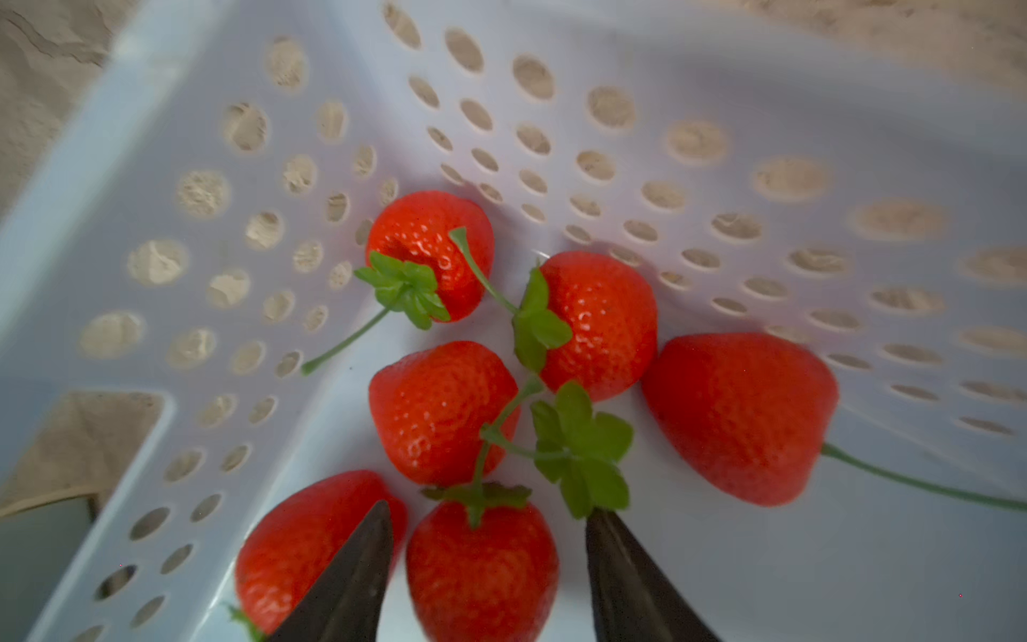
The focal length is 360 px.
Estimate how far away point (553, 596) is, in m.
0.09
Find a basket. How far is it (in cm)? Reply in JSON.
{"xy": [166, 183], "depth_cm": 6.4}
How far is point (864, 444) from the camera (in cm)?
10.2
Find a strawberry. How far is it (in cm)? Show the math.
Pixel: (444, 411)
Edge pixels: (380, 437), (516, 393)
Apparent span = √((516 − 380)² + (437 − 393)²) = 143 px
True span ≈ 3.6 cm
Distance = focal length × true span ÷ apparent span = 360 × 3.6 ÷ 143 = 9.1 cm
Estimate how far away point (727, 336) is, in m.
0.10
